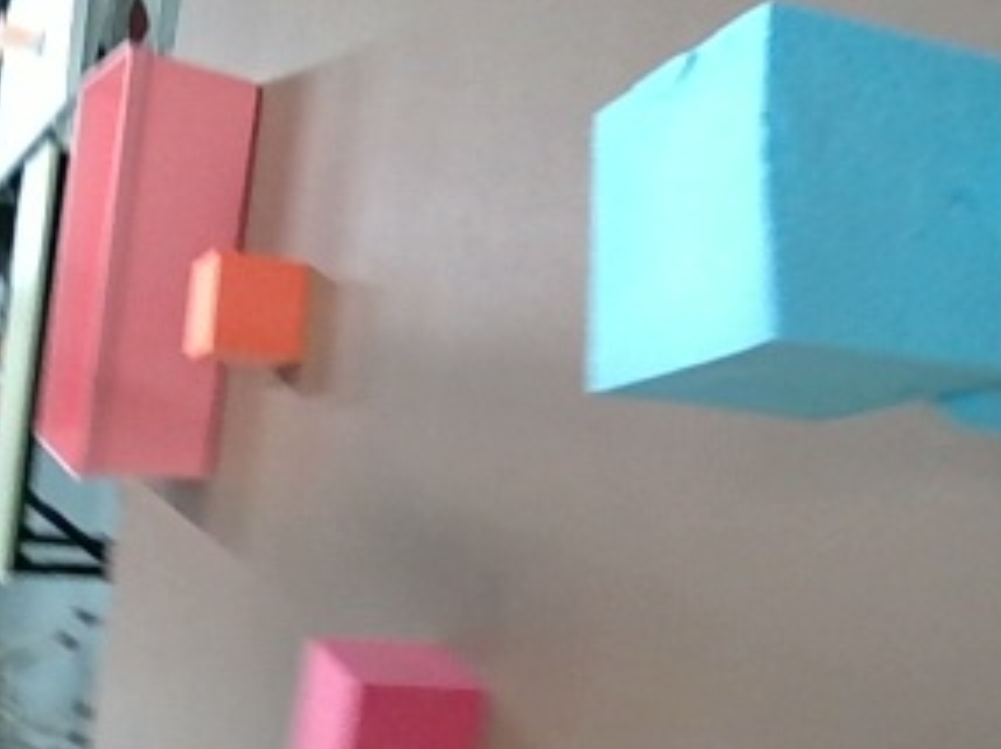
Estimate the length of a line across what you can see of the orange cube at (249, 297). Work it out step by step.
True size ≈ 6.8 cm
Endpoints: (241, 361), (255, 253)
Size in the image = √((255 − 241)² + (361 − 253)²) = 109 px
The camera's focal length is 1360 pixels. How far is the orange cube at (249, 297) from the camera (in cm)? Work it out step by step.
Depth = focal length × true size ÷ size in the image = 1360 × 6.8 ÷ 109 = 84.8 cm
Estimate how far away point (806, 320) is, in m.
0.23
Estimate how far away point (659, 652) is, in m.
0.45
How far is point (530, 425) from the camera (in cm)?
56.0
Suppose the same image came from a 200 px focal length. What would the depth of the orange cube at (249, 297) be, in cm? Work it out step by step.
Depth = focal length × true size ÷ size in the image = 200 × 6.8 ÷ 109 = 12.5 cm
